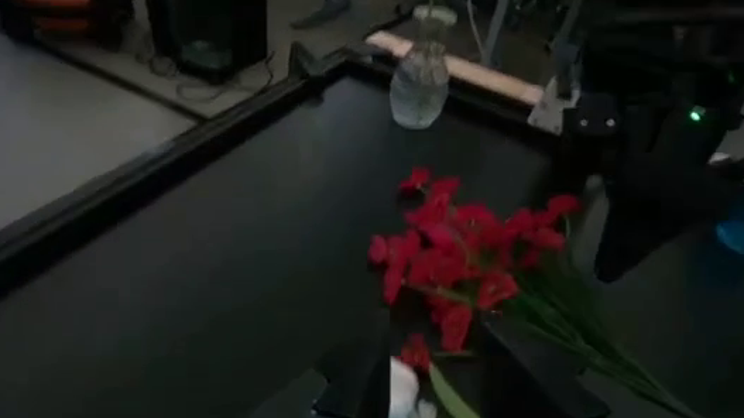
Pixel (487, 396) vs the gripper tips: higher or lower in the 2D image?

lower

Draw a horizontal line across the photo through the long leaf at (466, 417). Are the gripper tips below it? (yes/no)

no

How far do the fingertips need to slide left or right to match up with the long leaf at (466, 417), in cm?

right 3.9 centimeters

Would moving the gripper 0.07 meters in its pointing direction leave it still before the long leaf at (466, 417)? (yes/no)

yes

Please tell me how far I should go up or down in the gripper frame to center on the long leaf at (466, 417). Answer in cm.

down 15.4 centimeters

